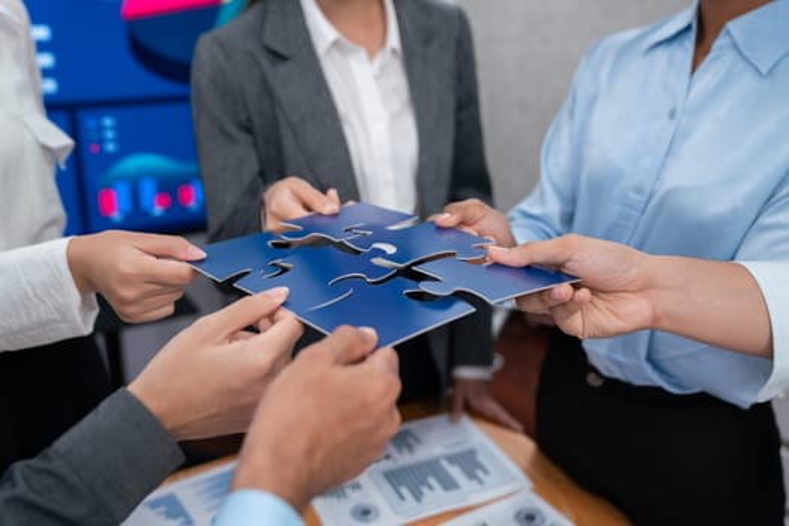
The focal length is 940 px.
Measure how far the surface at (666, 142) and the blue jigsaw puzzle piece near (386, 310) are from each other. Answer in centimetres. Just the number.
Answer:
39.8
Does the gap between the lens and the blue jigsaw puzzle piece near (386, 310) exceed 30 cm? (yes/no)
Answer:
Yes
What's the depth to the surface at (649, 451), in centimetres? Just the number.
Answer:
102.6
The surface at (561, 445) vs the surface at (630, 278): is the first one farther from the camera? (yes/no)
Answer:
Yes
From this vantage point, how far off is the surface at (666, 142), in centimetres? Just the number.
Answer:
99.0
